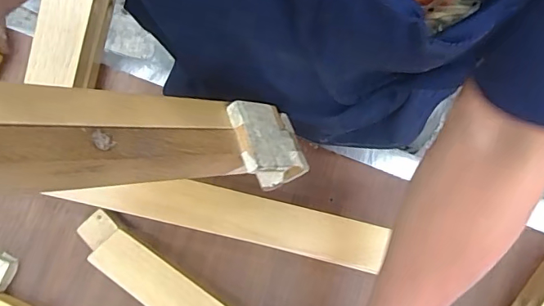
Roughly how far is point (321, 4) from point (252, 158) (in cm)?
14.4

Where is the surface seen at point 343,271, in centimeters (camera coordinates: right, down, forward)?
(8.4, 13.9, 55.1)

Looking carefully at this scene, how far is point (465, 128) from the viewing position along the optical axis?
29.8 cm

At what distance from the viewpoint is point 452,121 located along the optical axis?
0.308m

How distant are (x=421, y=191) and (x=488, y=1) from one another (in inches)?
5.86

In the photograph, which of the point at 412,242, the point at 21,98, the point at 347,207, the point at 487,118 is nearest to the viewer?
the point at 21,98

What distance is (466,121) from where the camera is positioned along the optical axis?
298 millimetres

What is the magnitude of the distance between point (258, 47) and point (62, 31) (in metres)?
0.305

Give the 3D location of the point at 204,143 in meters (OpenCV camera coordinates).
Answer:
(-0.050, -0.007, 0.337)

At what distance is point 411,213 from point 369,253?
18.0 centimetres

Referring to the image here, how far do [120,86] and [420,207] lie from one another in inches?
15.93

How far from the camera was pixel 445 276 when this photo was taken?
320 mm

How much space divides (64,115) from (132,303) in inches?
13.42

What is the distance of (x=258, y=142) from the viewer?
0.370 m

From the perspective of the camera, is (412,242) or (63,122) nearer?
(63,122)

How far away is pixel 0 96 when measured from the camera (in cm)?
23.9

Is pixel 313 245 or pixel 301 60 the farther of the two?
pixel 313 245

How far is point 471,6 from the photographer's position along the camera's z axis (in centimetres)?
24.3

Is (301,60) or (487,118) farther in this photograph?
(301,60)

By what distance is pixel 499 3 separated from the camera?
207 mm

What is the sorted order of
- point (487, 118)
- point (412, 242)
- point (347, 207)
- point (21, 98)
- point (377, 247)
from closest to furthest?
point (21, 98)
point (487, 118)
point (412, 242)
point (377, 247)
point (347, 207)

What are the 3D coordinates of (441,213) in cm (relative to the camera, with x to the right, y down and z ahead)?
(11.1, 4.0, 31.0)

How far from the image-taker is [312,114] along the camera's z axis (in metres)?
0.443
